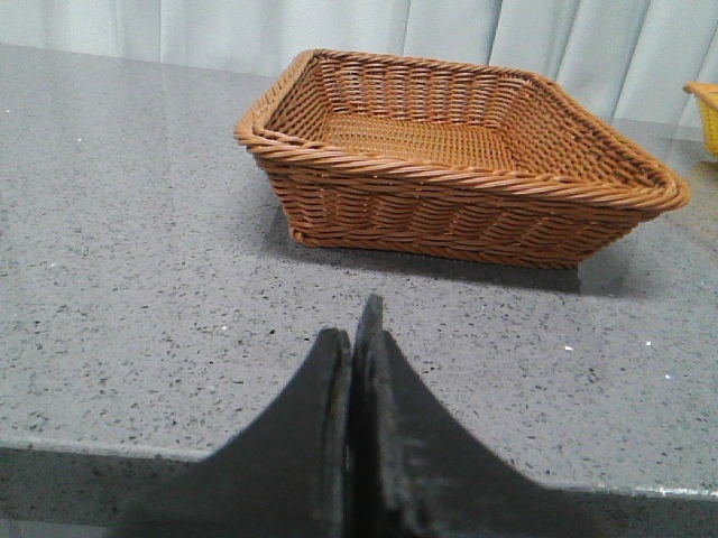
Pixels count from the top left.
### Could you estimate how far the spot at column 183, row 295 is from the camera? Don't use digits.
twenty-six centimetres

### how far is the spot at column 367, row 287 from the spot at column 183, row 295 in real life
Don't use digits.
nine centimetres

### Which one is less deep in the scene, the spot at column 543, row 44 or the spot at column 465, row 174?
the spot at column 465, row 174

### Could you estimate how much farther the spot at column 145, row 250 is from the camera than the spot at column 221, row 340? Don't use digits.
six centimetres

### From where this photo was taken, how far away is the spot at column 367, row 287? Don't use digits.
twenty-nine centimetres

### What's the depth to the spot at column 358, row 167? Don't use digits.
twenty-six centimetres

